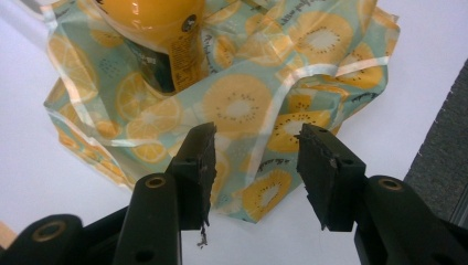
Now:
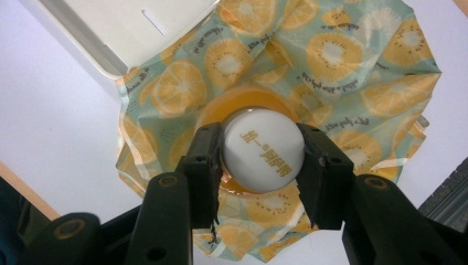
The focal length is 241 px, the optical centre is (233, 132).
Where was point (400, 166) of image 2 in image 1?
[383, 65]
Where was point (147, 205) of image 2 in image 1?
on the gripper
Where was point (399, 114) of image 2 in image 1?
out of view
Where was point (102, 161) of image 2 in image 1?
[42, 131]
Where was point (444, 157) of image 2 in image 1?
[432, 79]
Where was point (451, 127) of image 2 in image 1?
[429, 48]
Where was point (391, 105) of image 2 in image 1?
out of view
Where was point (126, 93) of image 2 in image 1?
[53, 17]
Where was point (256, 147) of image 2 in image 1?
out of view
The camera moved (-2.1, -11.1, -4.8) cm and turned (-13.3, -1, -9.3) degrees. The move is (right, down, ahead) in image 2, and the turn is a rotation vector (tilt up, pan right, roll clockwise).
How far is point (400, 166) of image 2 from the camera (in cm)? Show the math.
In image 1: (383, 65)
Lens distortion: small
With the camera's turn undone = (383, 65) rotated by (13.3, 1, 9.3) degrees = (417, 28)
Disparity in y = 28 - 166 = -138 px
Pixels from centre = 28 - 132 = -104 px
Depth = (focal length × move down - pixels from centre × move ahead) / disparity = (241 × (-11.1) - (-104) × (-4.8)) / (-138) = (-2675.1 - 499.2) / (-138) = -3174.3 / (-138) = 23.0 cm
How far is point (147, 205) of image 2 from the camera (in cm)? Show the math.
In image 1: it moves with the camera, so can't triangulate
Depth ≈ 6.1 cm
